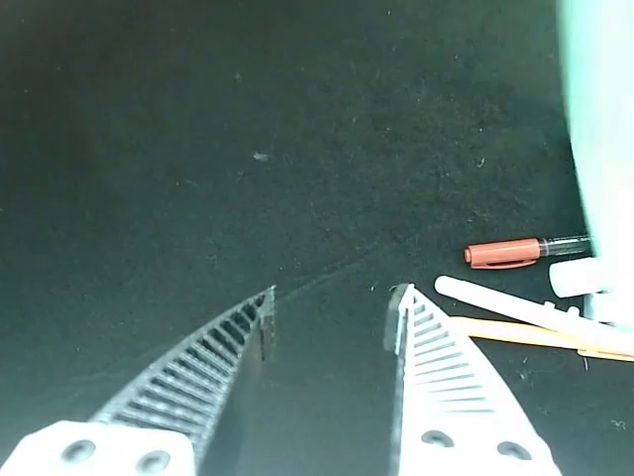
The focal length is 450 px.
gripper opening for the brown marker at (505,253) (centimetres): 1.7
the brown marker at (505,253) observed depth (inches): 11.0
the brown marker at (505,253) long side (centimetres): 7.3
